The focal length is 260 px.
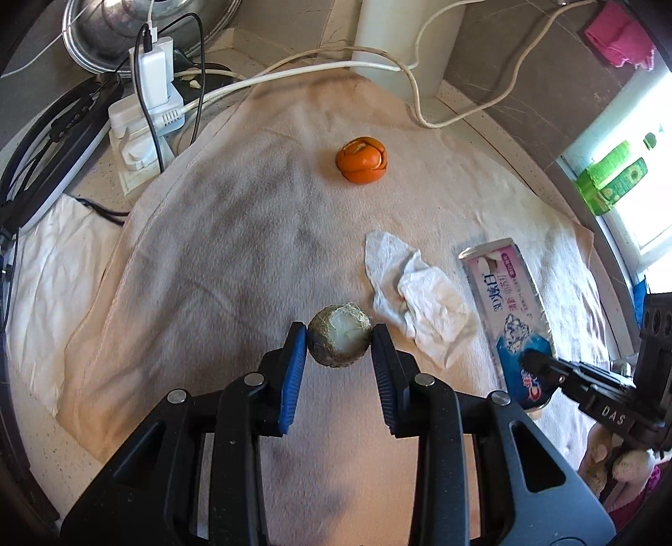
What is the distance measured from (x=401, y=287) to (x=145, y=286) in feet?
0.61

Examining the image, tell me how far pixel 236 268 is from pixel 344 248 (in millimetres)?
82

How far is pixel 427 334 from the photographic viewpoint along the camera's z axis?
0.607 feet

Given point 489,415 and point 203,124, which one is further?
point 203,124

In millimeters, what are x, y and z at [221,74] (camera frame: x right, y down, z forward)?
(-156, -262, 252)

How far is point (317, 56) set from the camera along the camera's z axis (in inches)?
10.30

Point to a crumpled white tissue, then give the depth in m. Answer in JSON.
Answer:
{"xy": [415, 294], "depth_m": 0.190}

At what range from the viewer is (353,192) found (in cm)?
22.7

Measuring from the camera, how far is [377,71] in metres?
0.26

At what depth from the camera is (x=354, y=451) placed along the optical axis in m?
0.14

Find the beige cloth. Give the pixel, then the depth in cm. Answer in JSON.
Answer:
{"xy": [235, 261], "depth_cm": 17.0}

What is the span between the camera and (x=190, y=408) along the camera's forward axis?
0.06m

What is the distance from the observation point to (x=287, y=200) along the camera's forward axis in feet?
0.66

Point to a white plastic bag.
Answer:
[50,276]

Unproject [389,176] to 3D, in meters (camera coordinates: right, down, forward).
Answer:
(0.054, -0.095, 0.254)

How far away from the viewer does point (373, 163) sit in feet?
0.71

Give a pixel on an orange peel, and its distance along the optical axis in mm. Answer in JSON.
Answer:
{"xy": [362, 159], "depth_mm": 216}

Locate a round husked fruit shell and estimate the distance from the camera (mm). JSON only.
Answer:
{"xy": [339, 341], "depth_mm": 107}

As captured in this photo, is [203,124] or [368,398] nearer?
[368,398]

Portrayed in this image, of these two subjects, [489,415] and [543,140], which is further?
[543,140]

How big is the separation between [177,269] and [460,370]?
226 millimetres

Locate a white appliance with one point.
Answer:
(399, 38)

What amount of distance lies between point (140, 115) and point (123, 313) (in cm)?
16.4
